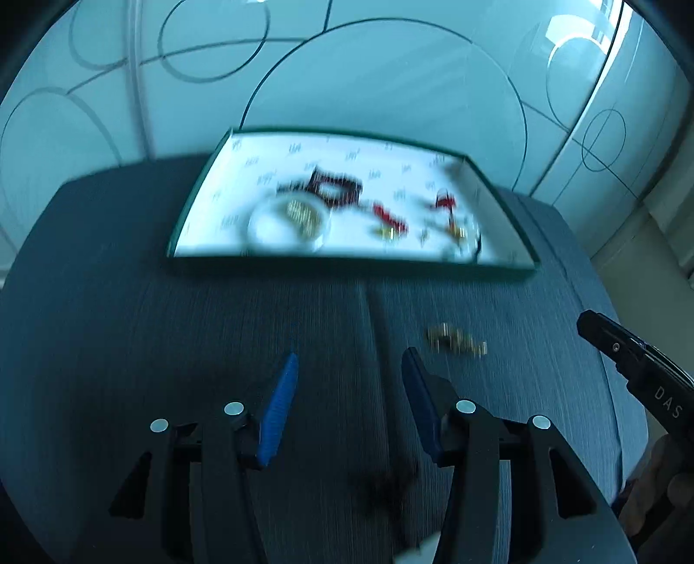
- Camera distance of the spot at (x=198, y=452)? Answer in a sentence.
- The spot at (x=198, y=452) appears at a camera distance of 6.1 cm.
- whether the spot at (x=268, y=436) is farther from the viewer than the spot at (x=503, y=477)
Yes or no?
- No.
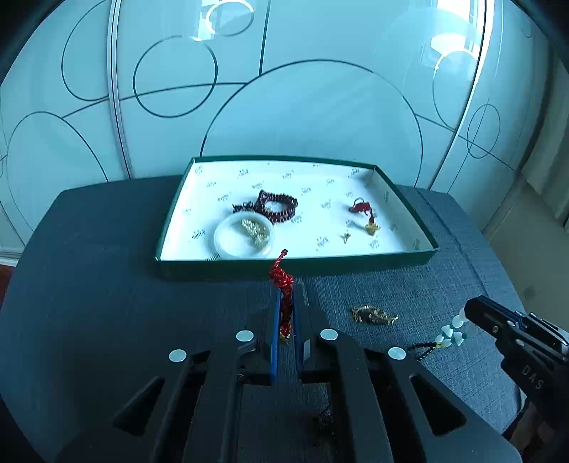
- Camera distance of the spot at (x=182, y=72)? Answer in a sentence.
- The spot at (x=182, y=72) appears at a camera distance of 24.0 cm.
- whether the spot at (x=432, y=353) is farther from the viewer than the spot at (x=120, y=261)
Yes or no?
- No.
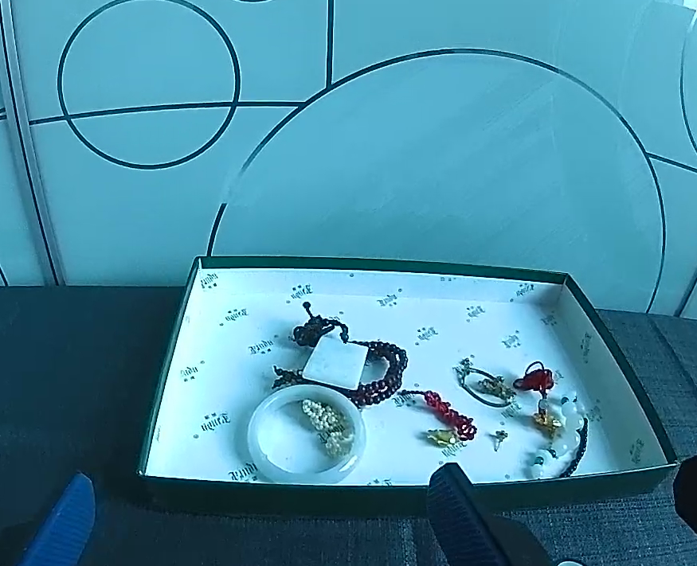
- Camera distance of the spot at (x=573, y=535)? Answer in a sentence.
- The spot at (x=573, y=535) appears at a camera distance of 24.3 cm.
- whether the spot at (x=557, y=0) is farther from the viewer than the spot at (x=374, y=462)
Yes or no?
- Yes.
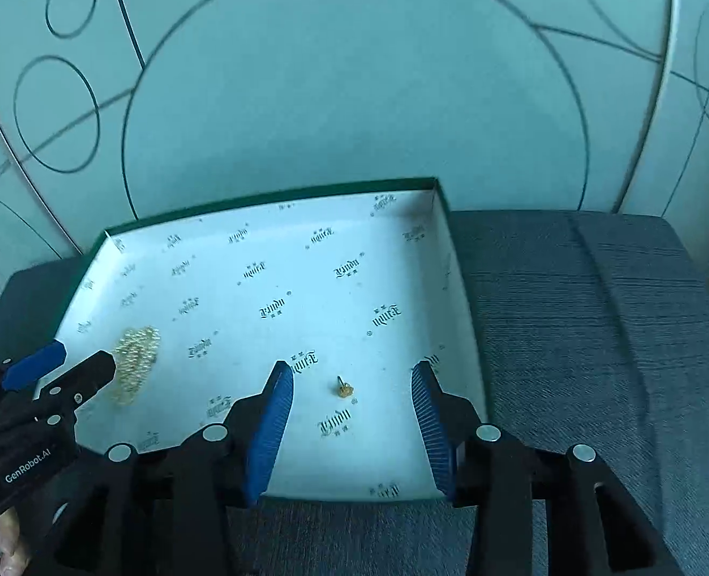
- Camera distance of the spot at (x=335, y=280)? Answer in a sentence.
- The spot at (x=335, y=280) appears at a camera distance of 23.1 cm.
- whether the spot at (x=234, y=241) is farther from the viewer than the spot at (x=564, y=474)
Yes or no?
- Yes.
